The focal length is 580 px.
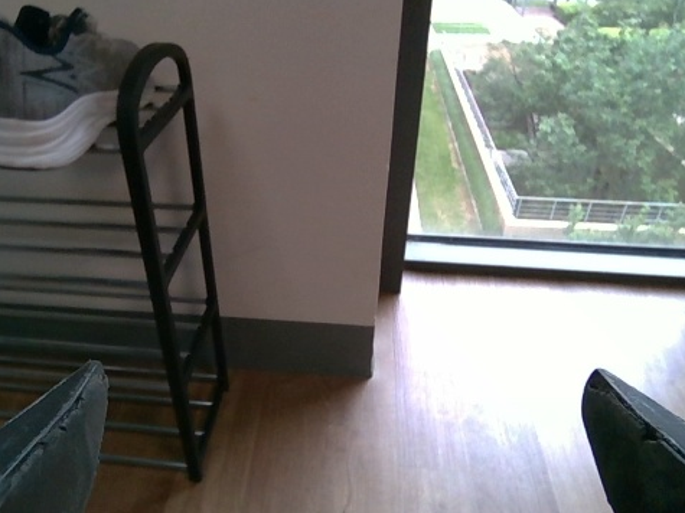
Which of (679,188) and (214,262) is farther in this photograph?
(679,188)

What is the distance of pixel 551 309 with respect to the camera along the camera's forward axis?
46.97 inches

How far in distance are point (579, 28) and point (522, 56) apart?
0.102m

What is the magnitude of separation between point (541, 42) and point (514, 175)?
0.269 meters

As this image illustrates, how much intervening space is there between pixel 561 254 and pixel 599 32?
1.514 feet

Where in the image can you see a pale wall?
(271, 75)

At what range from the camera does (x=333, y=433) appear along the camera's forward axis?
89.4cm

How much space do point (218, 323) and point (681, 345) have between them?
0.871 metres

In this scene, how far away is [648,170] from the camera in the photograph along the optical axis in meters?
1.209

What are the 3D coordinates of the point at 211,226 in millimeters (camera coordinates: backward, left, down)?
(-793, 184, -41)

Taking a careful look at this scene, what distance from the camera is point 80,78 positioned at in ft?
1.655

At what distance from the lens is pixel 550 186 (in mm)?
1236

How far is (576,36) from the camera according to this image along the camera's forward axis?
106.2 centimetres

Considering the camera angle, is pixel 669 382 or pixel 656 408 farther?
pixel 669 382

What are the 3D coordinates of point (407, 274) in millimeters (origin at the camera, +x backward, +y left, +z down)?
(-1259, -138, 39)

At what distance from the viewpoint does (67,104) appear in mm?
501

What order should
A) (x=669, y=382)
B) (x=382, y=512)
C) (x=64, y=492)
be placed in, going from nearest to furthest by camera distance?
(x=64, y=492) < (x=382, y=512) < (x=669, y=382)

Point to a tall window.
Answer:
(587, 75)

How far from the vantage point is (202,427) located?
0.874 metres
